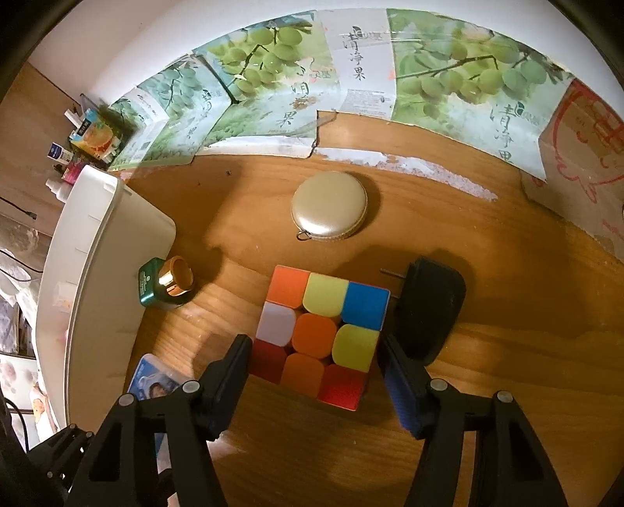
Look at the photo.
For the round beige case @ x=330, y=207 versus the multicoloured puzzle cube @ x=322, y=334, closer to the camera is the multicoloured puzzle cube.
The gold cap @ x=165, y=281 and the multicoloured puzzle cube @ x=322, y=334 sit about fourteen centimetres from each other.
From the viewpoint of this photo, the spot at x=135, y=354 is twenty centimetres away.
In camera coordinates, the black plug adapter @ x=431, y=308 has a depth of twelve centimetres.
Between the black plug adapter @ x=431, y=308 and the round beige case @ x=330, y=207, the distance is nine centimetres.
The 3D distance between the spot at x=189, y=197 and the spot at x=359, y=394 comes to twenty-four centimetres.
